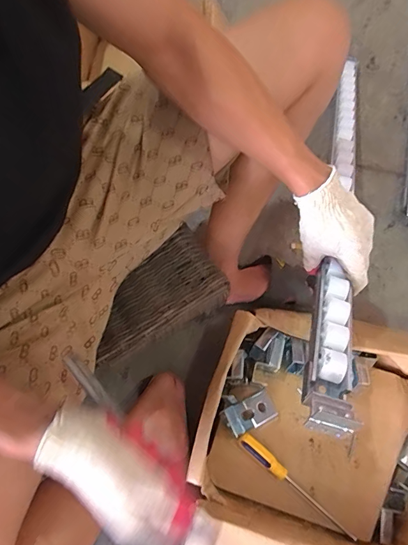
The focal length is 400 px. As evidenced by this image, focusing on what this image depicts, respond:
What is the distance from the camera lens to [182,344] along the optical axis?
2.447 ft

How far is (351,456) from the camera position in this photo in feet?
2.06

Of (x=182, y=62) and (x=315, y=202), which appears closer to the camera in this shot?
(x=182, y=62)

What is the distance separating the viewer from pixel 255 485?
60.6 centimetres

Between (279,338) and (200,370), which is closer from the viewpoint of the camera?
(279,338)

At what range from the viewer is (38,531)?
15.56 inches

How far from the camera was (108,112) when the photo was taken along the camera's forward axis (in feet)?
1.65

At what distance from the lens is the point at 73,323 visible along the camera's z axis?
0.47 metres

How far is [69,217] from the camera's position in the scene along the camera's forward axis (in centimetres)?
44.8

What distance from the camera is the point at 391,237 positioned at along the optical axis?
2.629 ft

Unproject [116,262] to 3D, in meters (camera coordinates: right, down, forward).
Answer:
(-0.109, -0.012, 0.493)

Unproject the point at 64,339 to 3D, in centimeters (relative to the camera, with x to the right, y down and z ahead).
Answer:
(-16.2, 7.8, 45.8)

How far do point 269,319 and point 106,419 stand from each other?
347 mm

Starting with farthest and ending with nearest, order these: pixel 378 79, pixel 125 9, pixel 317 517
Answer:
pixel 378 79 > pixel 317 517 > pixel 125 9

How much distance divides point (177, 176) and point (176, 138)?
4.5 cm

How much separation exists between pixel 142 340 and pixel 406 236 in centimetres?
58.8

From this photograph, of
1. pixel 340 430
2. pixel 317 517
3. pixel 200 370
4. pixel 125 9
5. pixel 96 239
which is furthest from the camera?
pixel 200 370

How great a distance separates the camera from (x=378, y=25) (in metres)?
1.04

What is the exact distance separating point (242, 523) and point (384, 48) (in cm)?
109.2

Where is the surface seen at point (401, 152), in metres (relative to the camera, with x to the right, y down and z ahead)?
(0.427, -0.259, 0.859)

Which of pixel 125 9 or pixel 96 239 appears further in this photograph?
pixel 96 239

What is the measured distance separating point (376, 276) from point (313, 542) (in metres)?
0.48

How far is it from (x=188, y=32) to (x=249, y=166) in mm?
199
